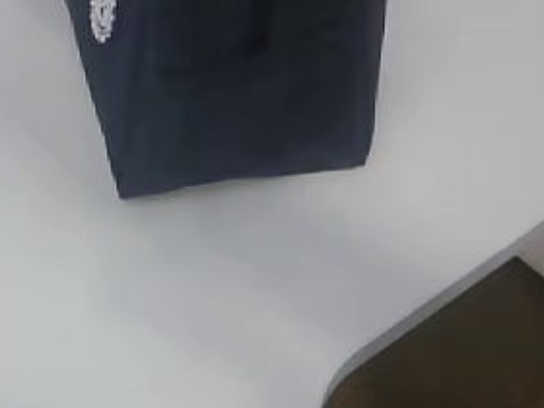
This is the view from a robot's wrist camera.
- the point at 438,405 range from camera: 48.6 inches
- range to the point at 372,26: 16.4 inches
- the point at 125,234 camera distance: 17.0 inches
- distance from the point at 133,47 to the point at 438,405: 37.3 inches
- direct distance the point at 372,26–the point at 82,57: 6.0 inches
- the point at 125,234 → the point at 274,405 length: 4.3 inches
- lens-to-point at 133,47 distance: 15.1 inches
